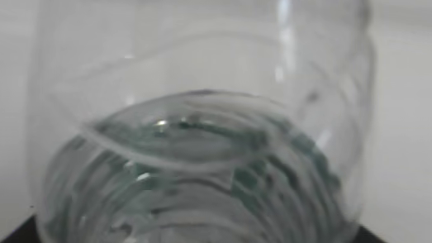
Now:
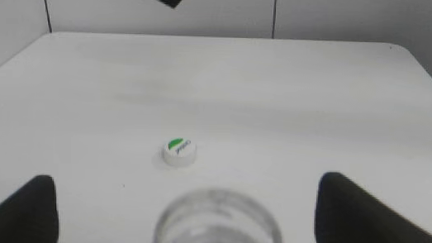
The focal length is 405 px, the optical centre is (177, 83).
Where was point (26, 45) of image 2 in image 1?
out of view
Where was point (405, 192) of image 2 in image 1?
[413, 70]
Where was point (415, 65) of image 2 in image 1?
out of view
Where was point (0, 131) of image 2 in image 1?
out of view
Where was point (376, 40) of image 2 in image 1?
out of view
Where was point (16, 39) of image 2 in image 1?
out of view
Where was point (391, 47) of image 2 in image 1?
out of view
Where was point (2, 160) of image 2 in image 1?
out of view
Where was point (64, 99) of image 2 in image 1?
out of view
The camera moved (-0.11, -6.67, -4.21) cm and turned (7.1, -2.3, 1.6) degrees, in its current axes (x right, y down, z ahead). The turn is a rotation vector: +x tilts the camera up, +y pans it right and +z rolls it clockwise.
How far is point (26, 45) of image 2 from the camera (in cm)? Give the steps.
Same point in image 1: out of view, so can't triangulate
Estimated depth ≈ 60.2 cm
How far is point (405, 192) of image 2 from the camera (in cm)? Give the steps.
Same point in image 1: (413, 70)
Lens distortion: small
Corrected for the turn = (413, 70) rotated by (-7.1, 2.3, -1.6) degrees = (436, 114)
Parallax in y = 114 - 192 = -78 px
Pixels from centre = 114 - 83 = 31 px
Depth = (focal length · move down - pixels from centre · move ahead) / parallax = (405 · (-6.67) - 31 · (-4.21)) / (-78) = (-2701.35 - (-130.51)) / (-78) = -2570.84 / (-78) = 33.0 cm
